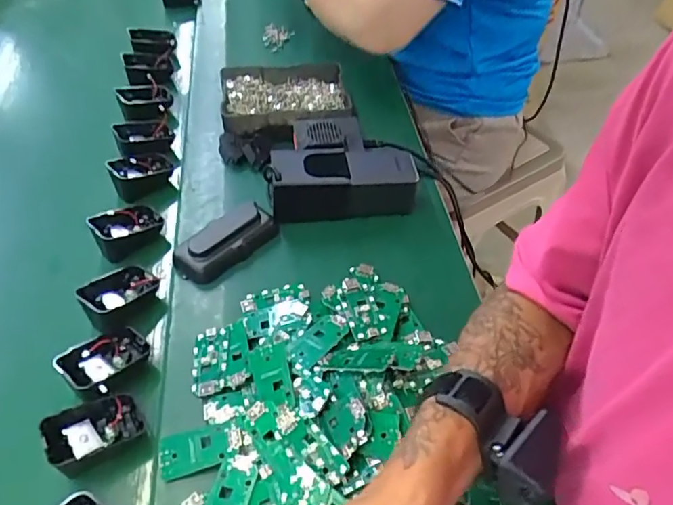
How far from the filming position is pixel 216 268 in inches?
20.74

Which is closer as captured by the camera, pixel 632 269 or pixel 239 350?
pixel 632 269

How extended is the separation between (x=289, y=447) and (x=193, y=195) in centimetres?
32.3

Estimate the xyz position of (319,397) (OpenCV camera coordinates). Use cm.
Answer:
(-1.3, 11.4, 42.1)

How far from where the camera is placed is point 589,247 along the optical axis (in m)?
0.338

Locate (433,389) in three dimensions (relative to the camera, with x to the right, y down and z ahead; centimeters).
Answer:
(6.3, 8.9, 34.7)

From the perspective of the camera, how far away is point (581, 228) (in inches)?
13.20

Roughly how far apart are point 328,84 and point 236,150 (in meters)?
0.172

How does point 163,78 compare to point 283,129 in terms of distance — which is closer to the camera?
point 283,129

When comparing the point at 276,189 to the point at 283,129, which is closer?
the point at 276,189

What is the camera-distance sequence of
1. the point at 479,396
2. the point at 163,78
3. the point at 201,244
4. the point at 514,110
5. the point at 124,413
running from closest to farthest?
1. the point at 479,396
2. the point at 124,413
3. the point at 201,244
4. the point at 163,78
5. the point at 514,110

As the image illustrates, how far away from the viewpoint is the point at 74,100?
107.2cm

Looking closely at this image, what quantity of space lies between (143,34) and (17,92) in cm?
36.9

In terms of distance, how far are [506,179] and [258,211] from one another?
2.006 feet

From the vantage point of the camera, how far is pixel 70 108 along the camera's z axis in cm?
109.6

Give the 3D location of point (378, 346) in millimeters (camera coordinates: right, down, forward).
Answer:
(36, 79, 450)

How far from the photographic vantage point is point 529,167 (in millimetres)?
1038

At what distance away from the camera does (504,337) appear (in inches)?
14.76

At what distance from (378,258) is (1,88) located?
0.910 m

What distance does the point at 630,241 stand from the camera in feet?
0.953

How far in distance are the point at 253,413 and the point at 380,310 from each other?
0.469 feet

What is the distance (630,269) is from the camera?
289mm

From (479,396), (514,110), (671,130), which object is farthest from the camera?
(514,110)
